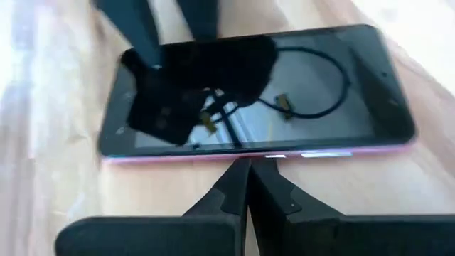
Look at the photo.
1. You're trying to reach the phone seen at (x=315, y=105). Move left or right?
A. right
B. left
A
2. Along the approach vector, what's the offset from the TCP to the phone?
0.006 m
3. Vertically, in the gripper's view, how far is the phone from the jaws' center line?
A. 0.029 m down
B. 0.029 m up
B
